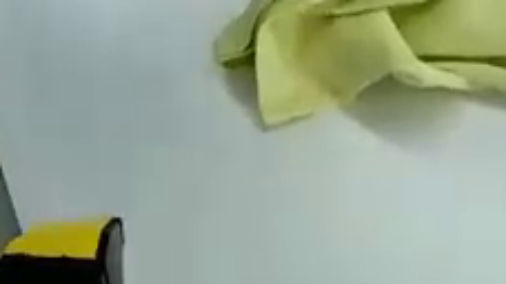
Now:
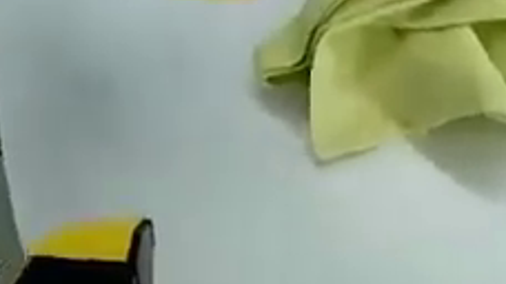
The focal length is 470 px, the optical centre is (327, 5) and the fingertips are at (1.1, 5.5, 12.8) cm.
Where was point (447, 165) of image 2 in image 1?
[371, 124]
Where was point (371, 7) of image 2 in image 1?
out of view
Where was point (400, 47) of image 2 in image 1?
[329, 30]
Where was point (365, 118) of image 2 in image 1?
[302, 90]
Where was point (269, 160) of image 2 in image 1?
[225, 129]
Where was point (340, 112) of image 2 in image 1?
[282, 86]
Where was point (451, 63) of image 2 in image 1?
[369, 40]
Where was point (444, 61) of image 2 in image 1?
[364, 38]
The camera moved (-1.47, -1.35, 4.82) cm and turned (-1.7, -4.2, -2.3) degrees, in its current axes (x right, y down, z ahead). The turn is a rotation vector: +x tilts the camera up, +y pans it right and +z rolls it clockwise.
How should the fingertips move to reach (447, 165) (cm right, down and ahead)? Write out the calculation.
Match in image 1: (371, 124)
Lens distortion: too large to triangulate
Estimated depth ~ 18.8 cm
Right of the camera ~ 5.1 cm
Down from the camera ~ 6.8 cm
Offset = (right, down, depth) - fingertips = (5.1, 6.8, 18.8) - (1.1, 5.5, 12.8) = (4.0, 1.3, 6.0) cm
Between the fingers? no
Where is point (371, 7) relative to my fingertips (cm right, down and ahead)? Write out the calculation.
Match in image 1: out of view, so can't triangulate
Estimated depth ~ 22.2 cm
Right of the camera = (x - centre x) * depth / focal length = (371 - 327) * 22.2 / 470 = 2.1 cm
Down from the camera = (y - centre y) * depth / focal length = (7 - 5) * 22.2 / 470 = 0.1 cm
Offset = (right, down, depth) - fingertips = (2.1, 0.1, 22.2) - (1.1, 5.5, 12.8) = (1.0, -5.4, 9.4) cm
Between the fingers? no
